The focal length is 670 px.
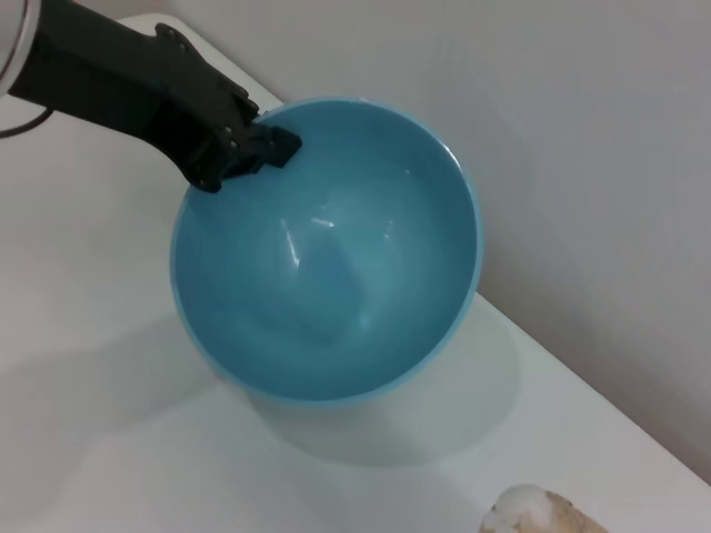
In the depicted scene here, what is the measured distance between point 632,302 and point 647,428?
92mm

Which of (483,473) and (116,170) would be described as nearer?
(483,473)

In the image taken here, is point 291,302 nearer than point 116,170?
Yes

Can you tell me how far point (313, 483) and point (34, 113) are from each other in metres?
0.393

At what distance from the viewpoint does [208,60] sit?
2.092 ft

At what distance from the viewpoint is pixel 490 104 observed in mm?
414

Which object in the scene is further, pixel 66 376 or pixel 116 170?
pixel 116 170

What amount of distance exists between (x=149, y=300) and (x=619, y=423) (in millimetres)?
285

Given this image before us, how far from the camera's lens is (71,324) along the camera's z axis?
395mm

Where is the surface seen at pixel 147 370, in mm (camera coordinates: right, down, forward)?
(-120, 57, 376)

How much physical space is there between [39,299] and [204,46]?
1.132 ft

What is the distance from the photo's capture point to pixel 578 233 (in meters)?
0.404

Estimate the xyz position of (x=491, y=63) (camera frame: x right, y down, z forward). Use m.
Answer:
(0.076, -0.121, 0.401)

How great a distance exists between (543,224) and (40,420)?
0.307 m

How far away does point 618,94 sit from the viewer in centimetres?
34.5

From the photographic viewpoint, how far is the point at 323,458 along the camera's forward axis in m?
0.347

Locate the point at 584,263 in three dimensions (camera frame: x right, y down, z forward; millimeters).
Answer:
(135, -3, 410)

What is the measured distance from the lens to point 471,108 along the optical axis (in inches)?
16.83

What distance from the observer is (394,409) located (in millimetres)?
373

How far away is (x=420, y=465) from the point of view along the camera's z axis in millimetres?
350

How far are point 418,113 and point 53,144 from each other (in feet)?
0.919
